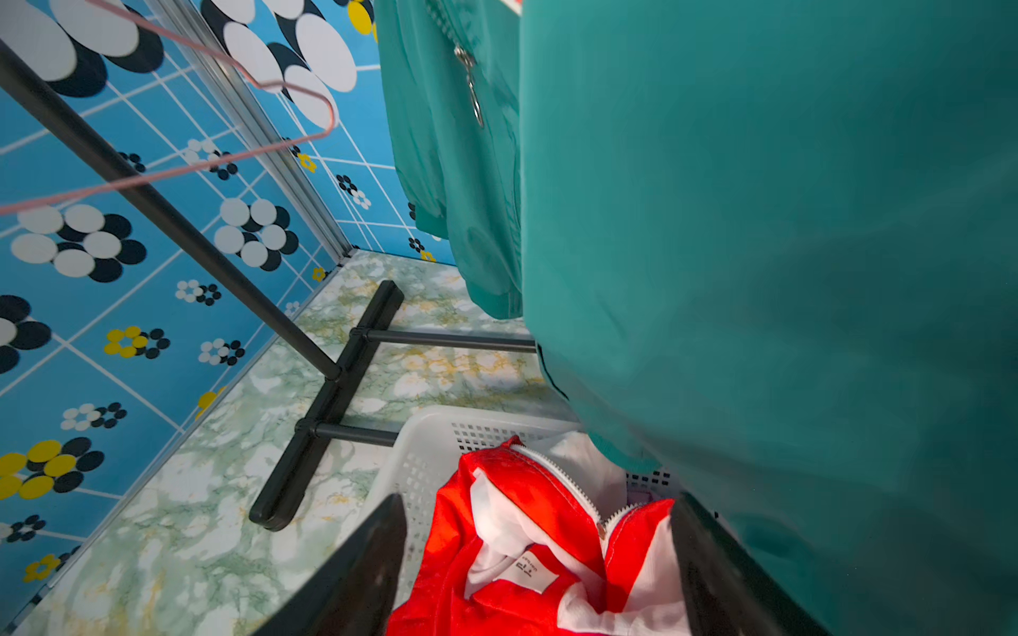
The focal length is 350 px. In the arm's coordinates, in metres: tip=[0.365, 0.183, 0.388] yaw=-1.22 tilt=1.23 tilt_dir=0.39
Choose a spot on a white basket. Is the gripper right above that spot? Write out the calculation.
White basket: at (443, 431)
Going straight down, the gripper lands at: (568, 615)
Error right in the picture ~ -0.141 m
Error up in the picture ~ 0.171 m
Picture right, in the arm's axes = (cos(yaw), sin(yaw)) = (cos(-1.22), sin(-1.22)) = (0.344, -0.939)
Picture up, in the arm's axes = (-sin(yaw), cos(yaw)) = (0.939, 0.344)
Move = error right * picture right + error up * picture up = -0.141 * (0.344, -0.939) + 0.171 * (0.939, 0.344) = (0.112, 0.191) m
Target = tip + move = (0.365, 0.183) + (0.112, 0.191) = (0.477, 0.374) m
Length of the move = sqrt(0.112**2 + 0.191**2) = 0.221 m
Lined up (within 0.02 m)? 0.221 >= 0.02, so no
